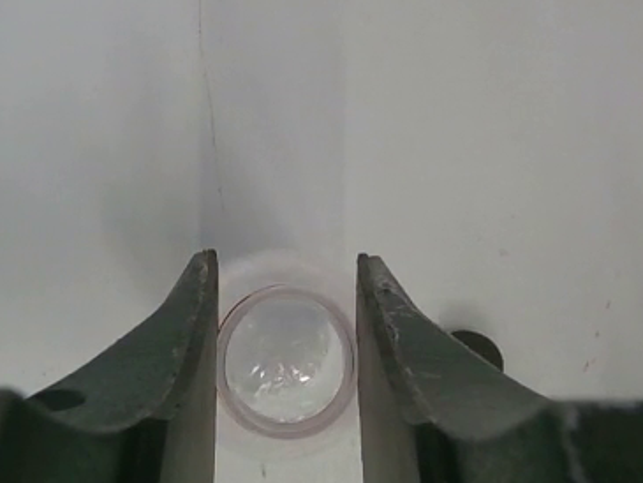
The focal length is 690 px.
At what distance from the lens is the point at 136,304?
0.299m

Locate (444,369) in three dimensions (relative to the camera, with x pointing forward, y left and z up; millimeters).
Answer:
(92, -16, -17)

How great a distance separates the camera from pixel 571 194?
334 millimetres

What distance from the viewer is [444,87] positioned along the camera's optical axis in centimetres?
32.9

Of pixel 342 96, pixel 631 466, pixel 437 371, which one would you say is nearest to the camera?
pixel 631 466

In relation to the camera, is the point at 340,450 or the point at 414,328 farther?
the point at 340,450

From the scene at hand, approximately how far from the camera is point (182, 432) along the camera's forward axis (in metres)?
0.073

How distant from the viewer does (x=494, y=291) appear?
1.063 feet

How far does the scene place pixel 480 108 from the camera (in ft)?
1.084

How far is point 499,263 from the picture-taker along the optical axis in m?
0.326

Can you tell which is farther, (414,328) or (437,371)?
(414,328)

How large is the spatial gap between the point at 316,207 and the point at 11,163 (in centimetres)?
13.6

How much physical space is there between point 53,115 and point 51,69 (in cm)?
2.1

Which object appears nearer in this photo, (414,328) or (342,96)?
(414,328)

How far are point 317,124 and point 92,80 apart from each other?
4.10 inches

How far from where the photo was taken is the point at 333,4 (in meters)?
0.323

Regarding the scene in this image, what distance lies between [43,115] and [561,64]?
0.248 metres

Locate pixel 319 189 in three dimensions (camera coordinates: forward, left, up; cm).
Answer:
(31.5, 0.1, 2.4)

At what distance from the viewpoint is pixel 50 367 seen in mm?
291

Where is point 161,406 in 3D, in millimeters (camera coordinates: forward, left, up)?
(78, 18, -18)

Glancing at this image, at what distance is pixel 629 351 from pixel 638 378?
1.3cm

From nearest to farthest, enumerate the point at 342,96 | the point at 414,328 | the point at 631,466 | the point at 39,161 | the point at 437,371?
the point at 631,466 → the point at 437,371 → the point at 414,328 → the point at 39,161 → the point at 342,96

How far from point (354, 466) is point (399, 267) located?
9.0cm
